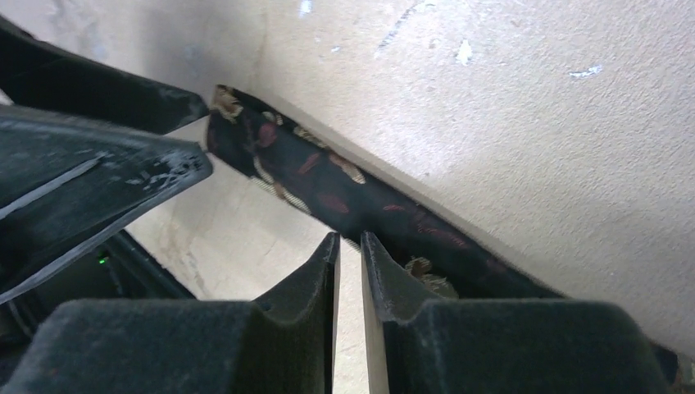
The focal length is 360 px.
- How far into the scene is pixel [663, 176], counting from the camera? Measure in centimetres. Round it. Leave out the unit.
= 10
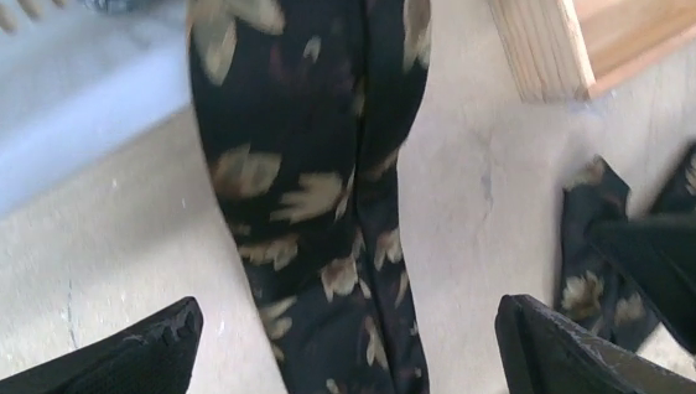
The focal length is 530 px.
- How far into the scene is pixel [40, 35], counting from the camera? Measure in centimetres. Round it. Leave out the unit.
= 20
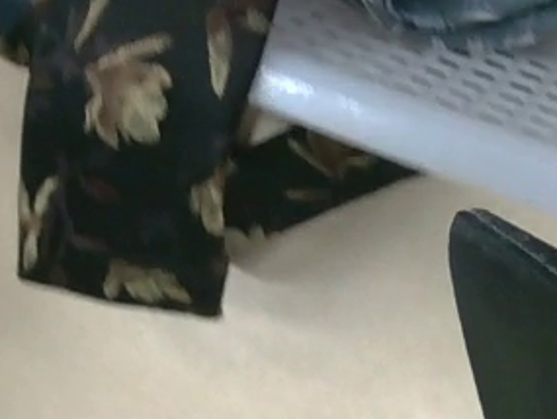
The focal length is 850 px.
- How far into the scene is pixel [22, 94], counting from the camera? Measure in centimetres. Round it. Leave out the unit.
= 35
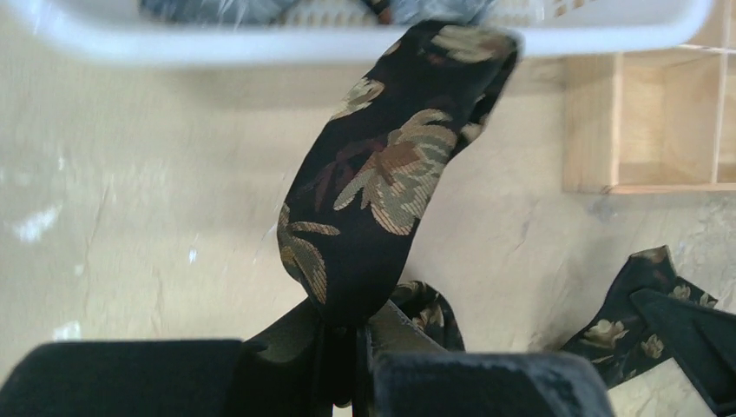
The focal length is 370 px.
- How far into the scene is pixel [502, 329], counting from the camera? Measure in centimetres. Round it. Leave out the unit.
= 32
